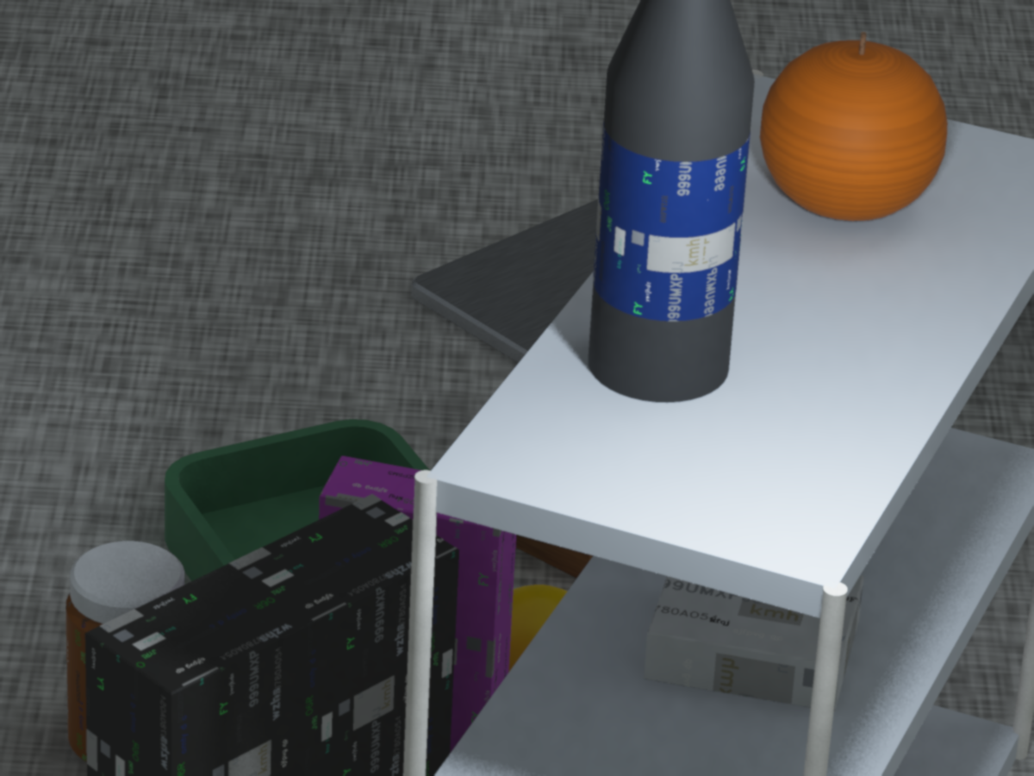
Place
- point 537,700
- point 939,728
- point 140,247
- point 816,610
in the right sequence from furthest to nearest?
point 140,247 > point 939,728 > point 537,700 > point 816,610

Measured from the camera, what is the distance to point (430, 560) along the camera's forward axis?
1613 mm

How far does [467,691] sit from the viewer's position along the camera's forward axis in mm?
1918

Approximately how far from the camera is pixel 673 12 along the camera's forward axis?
1.569 metres

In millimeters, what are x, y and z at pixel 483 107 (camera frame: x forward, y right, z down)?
(2602, -22, -185)

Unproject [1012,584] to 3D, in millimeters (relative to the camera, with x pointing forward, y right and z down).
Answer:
(2167, 271, 107)

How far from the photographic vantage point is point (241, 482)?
2184 millimetres

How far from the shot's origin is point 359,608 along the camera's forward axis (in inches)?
69.92

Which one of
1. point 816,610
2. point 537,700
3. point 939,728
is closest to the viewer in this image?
point 816,610

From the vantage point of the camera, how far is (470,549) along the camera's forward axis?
1874mm

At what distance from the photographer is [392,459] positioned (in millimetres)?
2191

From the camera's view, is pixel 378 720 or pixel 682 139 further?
pixel 378 720

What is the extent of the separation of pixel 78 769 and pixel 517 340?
46.4cm

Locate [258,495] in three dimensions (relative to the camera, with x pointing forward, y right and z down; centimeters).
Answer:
(219.4, -14.3, 6.0)

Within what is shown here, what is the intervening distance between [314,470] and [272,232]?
289mm

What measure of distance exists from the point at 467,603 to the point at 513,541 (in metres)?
0.039

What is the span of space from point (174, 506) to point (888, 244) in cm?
52.1

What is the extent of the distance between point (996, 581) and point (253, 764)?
0.364 m

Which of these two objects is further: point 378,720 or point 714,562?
point 378,720

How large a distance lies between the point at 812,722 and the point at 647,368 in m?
0.169

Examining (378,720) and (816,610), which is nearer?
(816,610)

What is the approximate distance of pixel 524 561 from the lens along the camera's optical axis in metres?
2.164

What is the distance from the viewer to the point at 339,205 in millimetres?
2484
